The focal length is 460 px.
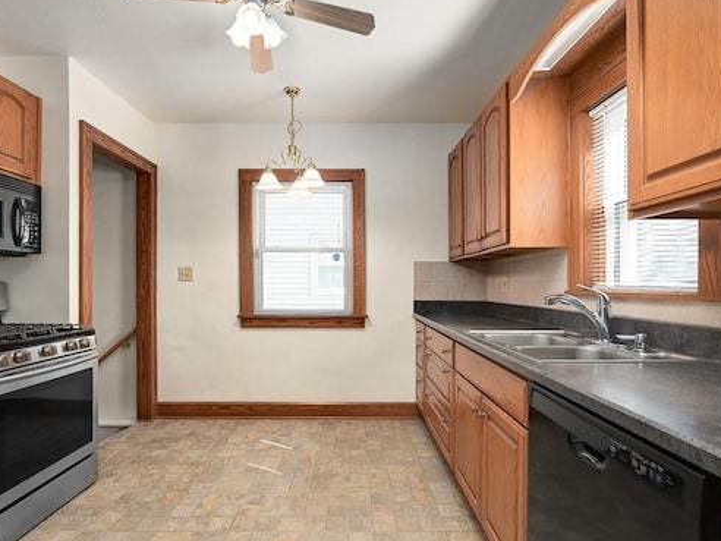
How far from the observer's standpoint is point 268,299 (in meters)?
3.85

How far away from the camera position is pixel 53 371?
6.88ft

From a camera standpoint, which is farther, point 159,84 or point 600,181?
point 159,84

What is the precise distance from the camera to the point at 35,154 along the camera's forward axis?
8.10ft

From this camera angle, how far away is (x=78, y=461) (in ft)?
7.59

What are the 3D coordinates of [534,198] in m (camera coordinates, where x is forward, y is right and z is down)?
(2.53, 0.90, -0.38)

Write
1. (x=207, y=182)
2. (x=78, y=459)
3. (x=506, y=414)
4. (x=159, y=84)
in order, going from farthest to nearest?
(x=207, y=182) > (x=159, y=84) > (x=78, y=459) > (x=506, y=414)

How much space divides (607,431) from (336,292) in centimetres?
291

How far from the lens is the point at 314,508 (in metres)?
2.30

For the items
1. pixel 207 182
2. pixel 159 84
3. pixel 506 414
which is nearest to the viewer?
pixel 506 414

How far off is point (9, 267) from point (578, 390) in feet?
9.41

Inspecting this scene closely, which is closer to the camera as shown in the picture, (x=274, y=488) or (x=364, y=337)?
(x=274, y=488)

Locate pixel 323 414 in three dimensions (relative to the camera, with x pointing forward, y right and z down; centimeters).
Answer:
(380, -32, 119)

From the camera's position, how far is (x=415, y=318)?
12.6 feet

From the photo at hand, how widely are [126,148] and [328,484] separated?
2624 millimetres

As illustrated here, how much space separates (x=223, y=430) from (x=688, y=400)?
3108mm

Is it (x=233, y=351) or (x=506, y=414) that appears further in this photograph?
(x=233, y=351)

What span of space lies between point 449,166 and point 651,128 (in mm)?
2595

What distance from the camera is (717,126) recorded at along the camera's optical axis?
1.13m

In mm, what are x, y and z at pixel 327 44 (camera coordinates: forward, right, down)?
(2513, -188, -1233)

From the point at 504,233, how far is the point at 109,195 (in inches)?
123

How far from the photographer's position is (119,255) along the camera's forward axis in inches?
145

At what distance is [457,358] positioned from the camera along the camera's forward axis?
7.88 feet
